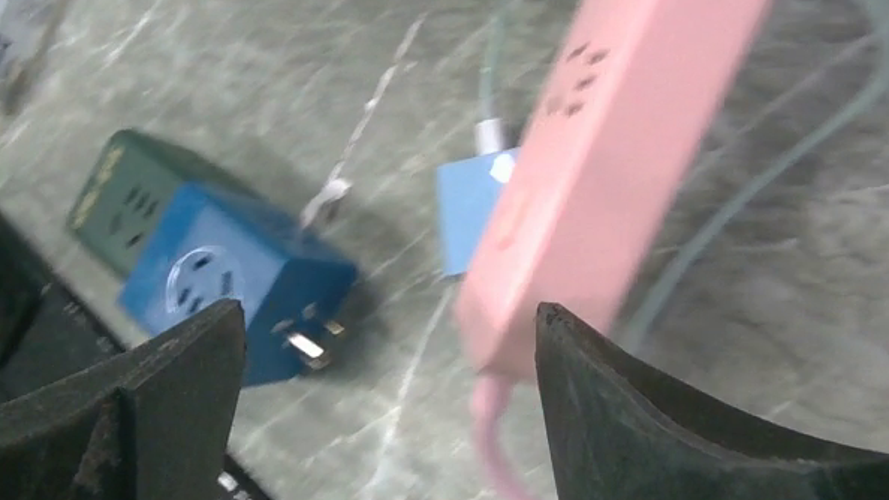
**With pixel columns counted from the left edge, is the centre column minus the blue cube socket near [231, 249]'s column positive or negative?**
positive

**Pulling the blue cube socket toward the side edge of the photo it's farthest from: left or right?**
right

